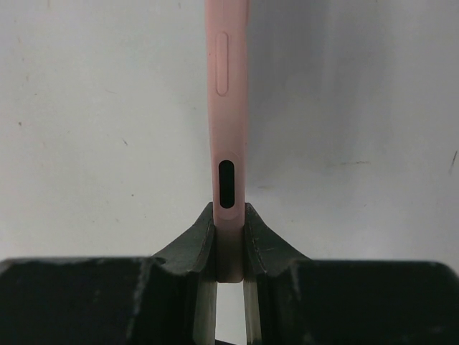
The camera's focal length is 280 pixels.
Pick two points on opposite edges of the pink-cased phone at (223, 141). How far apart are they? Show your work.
Actual span ~ 1.2 cm
Endpoints: (210, 141), (246, 141)
Span in pixels = 246 - 210 = 36 px
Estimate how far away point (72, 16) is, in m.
0.21
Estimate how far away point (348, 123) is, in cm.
15.3
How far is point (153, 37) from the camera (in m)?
0.18
